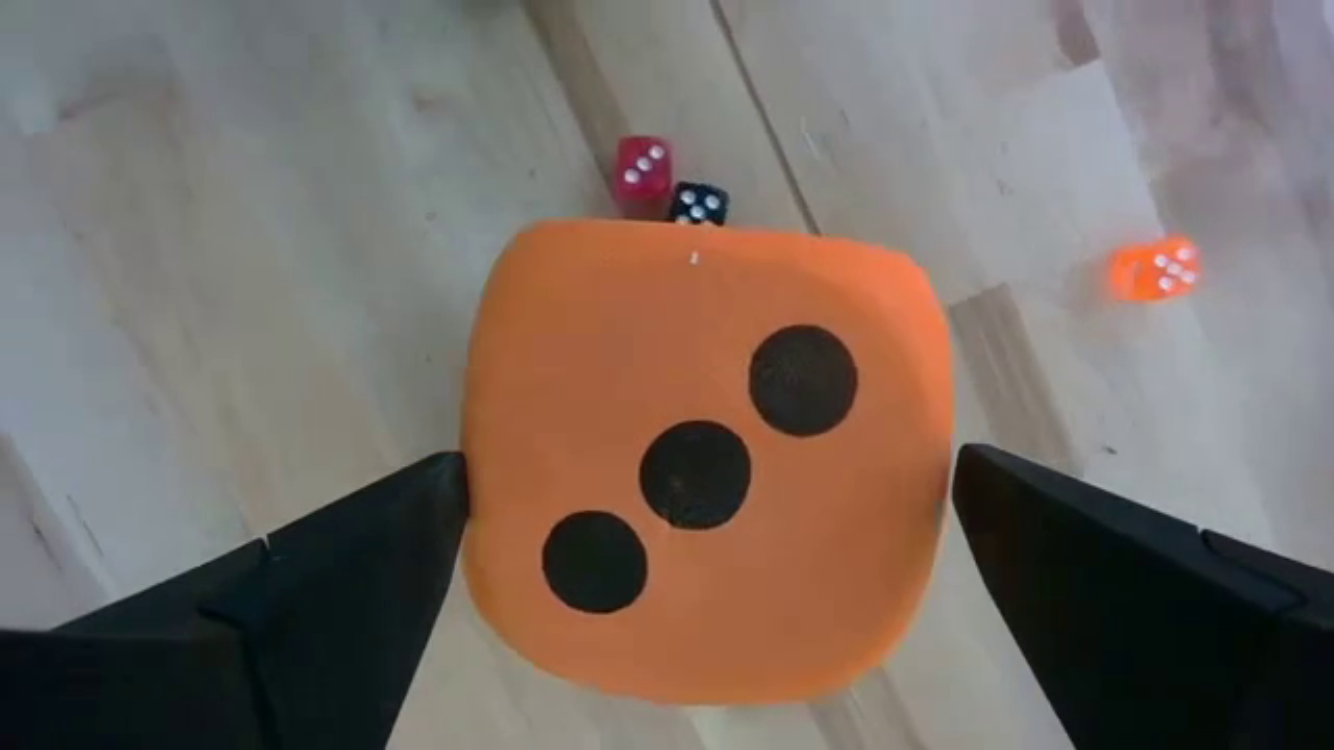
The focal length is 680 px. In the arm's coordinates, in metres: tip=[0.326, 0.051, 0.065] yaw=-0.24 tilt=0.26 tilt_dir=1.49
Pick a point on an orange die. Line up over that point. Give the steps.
Orange die: at (709, 490)
Where the gripper would land: (730, 488)
Error right in the picture ≈ -0.004 m
Error up in the picture ≈ 0.001 m
Picture right, in the arm's axes = (cos(yaw), sin(yaw)) = (cos(-0.24), sin(-0.24)) = (0.971, -0.238)
Picture up, in the arm's axes = (-sin(yaw), cos(yaw)) = (0.238, 0.971)
Move = error right · picture right + error up · picture up = -0.004 · (0.971, -0.238) + 0.001 · (0.238, 0.971) = (-0.004, 0.002) m
New position = tip + move = (0.326, 0.051) + (-0.004, 0.002) = (0.322, 0.053) m
Length of the move = √((-0.004)² + 0.002²) = 0.004 m
Lined up before the move (within 0.02 m)? 0.004 < 0.02, so yes
